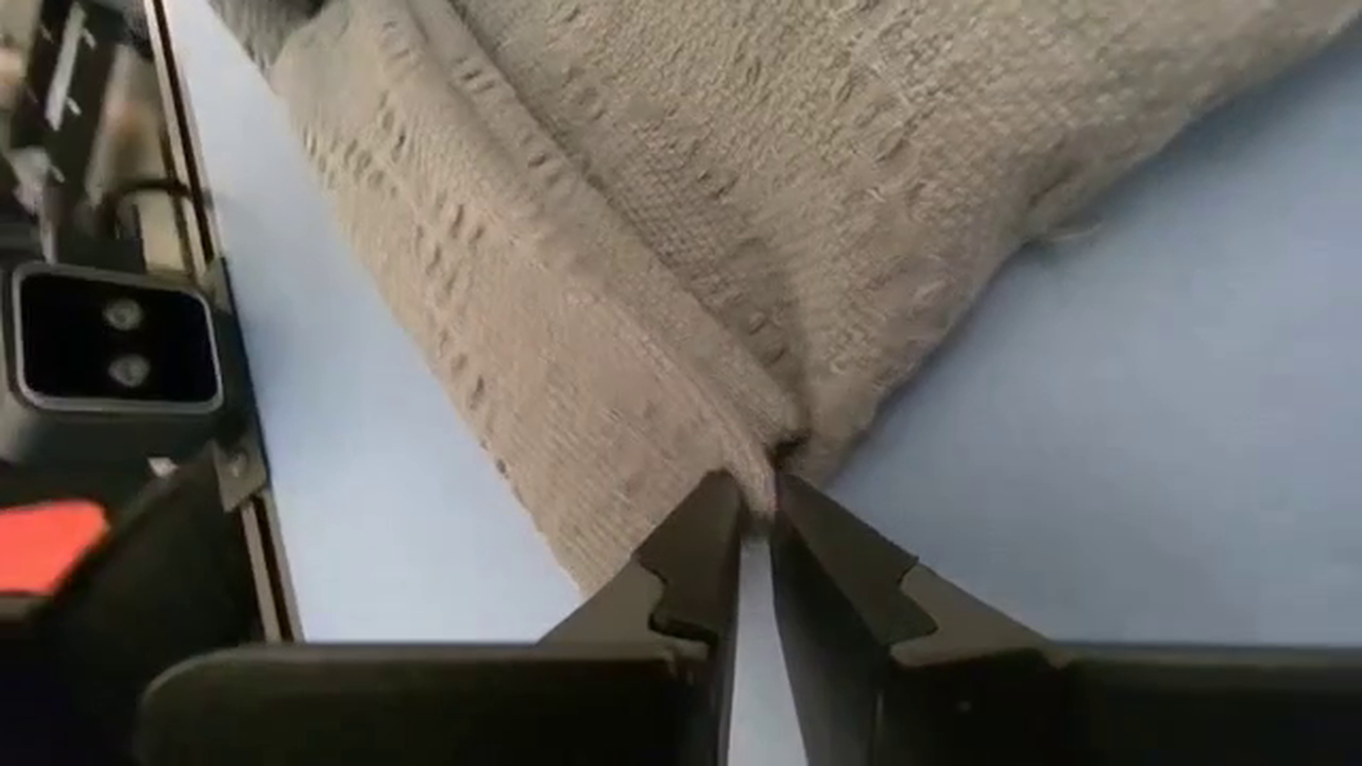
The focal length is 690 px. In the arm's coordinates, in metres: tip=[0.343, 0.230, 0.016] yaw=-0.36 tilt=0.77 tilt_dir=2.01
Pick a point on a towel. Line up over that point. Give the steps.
Towel: at (639, 192)
Going straight down, the gripper lands at: (811, 500)
Offset right in the image ≈ -0.027 m
Offset up in the image ≈ 0.061 m
Image right, in the arm's axes = (cos(yaw), sin(yaw)) = (cos(-0.36), sin(-0.36)) = (0.936, -0.352)
Image up, in the arm's axes = (-sin(yaw), cos(yaw)) = (0.352, 0.936)
Move = offset right × image right + offset up × image up = -0.027 × (0.936, -0.352) + 0.061 × (0.352, 0.936) = (-0.004, 0.067) m
Target = tip + move = (0.343, 0.230) + (-0.004, 0.067) = (0.339, 0.297) m
Distance to move = √((-0.004)² + 0.067²) = 0.067 m
Already lined up (within 0.02 m)? 0.067 ≥ 0.02, so no
